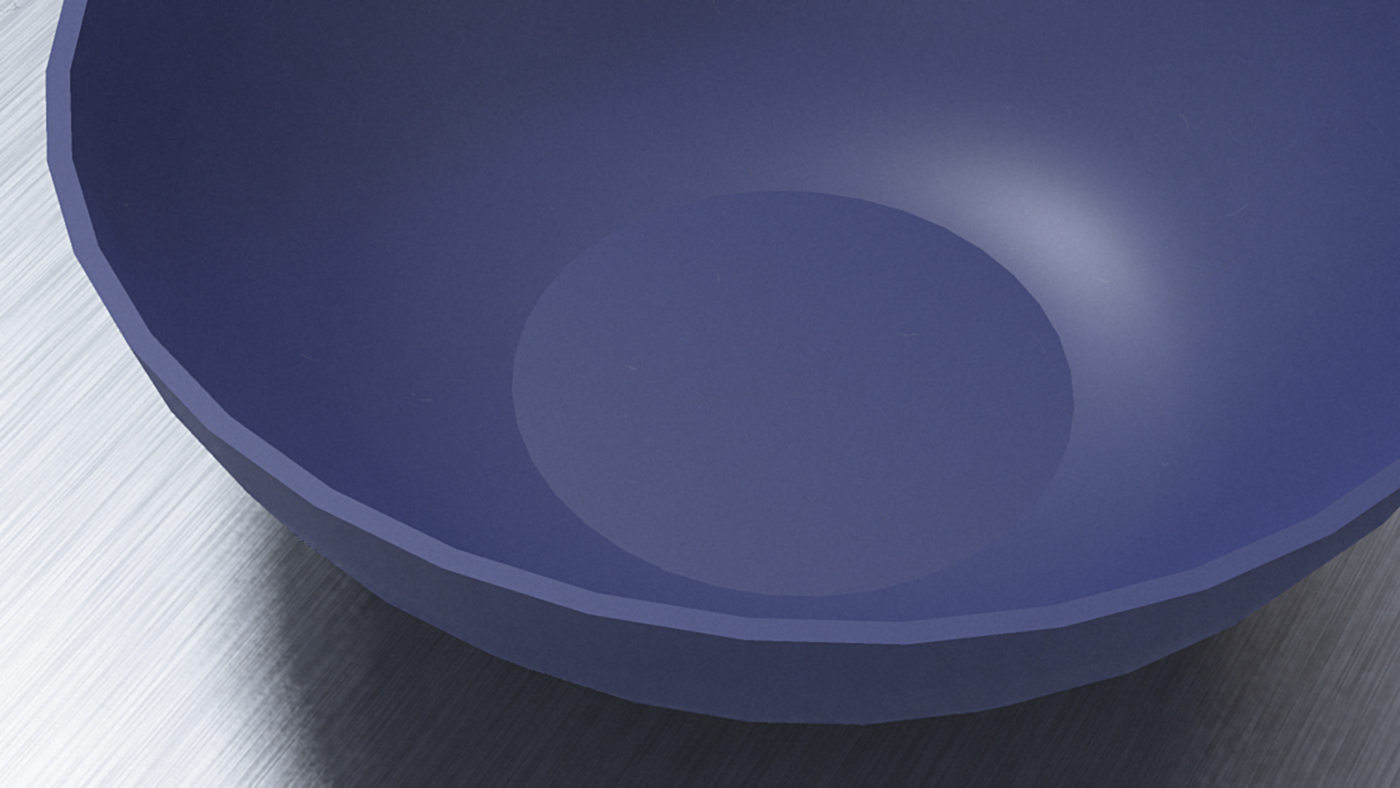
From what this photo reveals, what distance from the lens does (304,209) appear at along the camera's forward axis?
0.418m

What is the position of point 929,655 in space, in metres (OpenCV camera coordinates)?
(0.024, 0.028, 0.316)

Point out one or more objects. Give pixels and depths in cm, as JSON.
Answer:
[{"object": "bowl", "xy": [767, 318], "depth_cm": 43.0}]

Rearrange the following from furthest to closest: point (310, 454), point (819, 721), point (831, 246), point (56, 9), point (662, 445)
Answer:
point (56, 9), point (831, 246), point (662, 445), point (310, 454), point (819, 721)

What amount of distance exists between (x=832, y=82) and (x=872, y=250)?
1.23 inches

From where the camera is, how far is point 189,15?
1.335 ft

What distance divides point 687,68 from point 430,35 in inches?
1.60

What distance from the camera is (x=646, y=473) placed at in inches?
16.11

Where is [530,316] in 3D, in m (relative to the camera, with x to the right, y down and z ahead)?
(-0.024, -0.011, 0.429)

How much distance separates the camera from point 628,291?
434 millimetres

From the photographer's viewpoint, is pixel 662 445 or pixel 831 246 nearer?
pixel 662 445

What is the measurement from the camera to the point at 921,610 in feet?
1.285

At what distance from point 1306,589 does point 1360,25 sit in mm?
80

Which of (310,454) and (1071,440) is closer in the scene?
(310,454)

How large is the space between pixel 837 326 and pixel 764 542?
43mm

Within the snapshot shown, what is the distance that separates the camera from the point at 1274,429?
399 mm

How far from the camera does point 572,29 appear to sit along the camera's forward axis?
1.480ft

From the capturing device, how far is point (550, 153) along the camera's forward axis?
0.447m
